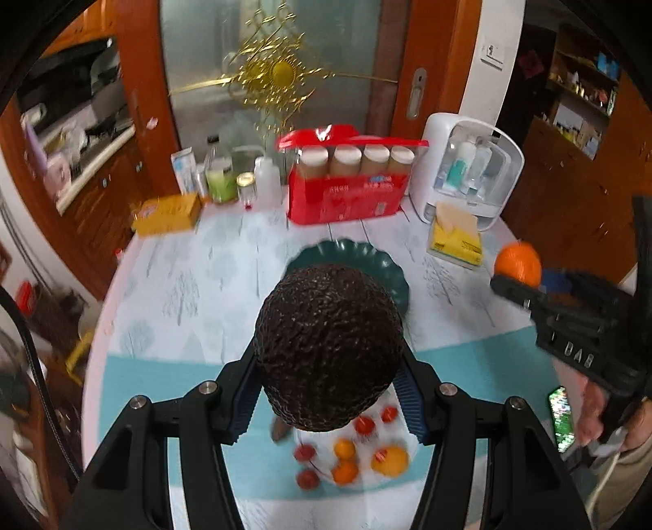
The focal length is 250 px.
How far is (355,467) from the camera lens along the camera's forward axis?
27.4 cm

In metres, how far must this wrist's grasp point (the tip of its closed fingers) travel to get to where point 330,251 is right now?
0.40

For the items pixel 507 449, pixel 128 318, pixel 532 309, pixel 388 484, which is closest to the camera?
pixel 507 449

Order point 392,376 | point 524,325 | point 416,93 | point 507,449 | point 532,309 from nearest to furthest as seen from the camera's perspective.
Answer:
point 507,449 < point 392,376 < point 532,309 < point 524,325 < point 416,93

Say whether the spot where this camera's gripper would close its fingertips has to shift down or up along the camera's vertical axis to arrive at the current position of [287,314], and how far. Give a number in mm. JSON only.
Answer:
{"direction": "up", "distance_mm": 23}

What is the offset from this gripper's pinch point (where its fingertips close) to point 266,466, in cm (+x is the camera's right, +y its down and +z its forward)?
(-8.6, 24.9, 15.7)

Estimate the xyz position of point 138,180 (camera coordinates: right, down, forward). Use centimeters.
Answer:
(-113.2, -58.2, 113.7)

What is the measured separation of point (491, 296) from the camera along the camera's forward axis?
1.622 ft

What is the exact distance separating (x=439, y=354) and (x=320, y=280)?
41.5 cm

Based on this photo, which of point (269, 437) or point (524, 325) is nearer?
point (269, 437)

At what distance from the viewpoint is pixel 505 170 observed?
0.46 meters

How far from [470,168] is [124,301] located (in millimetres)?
910

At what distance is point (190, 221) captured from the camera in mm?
547

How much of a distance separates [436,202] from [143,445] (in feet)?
2.04

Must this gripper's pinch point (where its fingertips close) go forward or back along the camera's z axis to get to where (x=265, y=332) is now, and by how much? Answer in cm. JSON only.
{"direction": "back", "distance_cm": 4.8}

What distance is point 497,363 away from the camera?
397mm

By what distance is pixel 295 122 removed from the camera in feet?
1.88

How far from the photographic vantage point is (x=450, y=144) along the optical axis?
0.46 metres

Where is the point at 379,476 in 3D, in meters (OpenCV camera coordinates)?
(0.083, 0.304, 0.284)

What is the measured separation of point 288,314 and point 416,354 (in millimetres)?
397

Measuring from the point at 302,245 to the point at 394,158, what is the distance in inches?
11.01

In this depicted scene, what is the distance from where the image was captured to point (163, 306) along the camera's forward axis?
1.425ft

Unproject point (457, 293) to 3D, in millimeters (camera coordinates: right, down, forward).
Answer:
(290, 37, 495)

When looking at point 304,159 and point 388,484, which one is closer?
point 388,484

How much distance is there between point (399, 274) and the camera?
48.7 centimetres

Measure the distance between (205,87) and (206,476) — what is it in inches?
28.05

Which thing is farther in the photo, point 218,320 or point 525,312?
point 525,312
